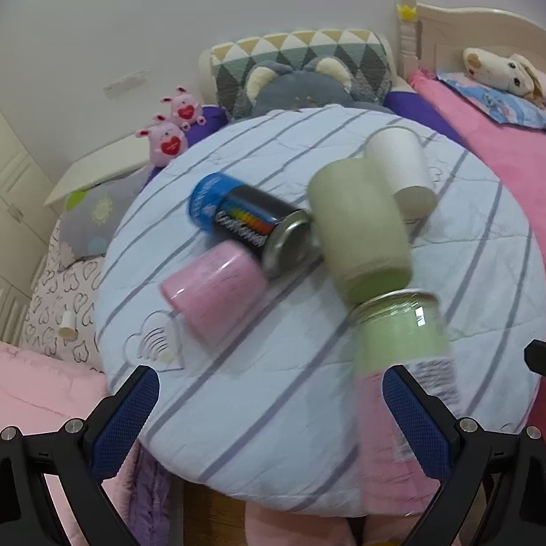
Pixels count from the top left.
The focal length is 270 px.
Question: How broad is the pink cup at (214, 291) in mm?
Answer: 67 millimetres.

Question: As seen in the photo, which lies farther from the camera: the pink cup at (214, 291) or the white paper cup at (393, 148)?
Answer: The white paper cup.

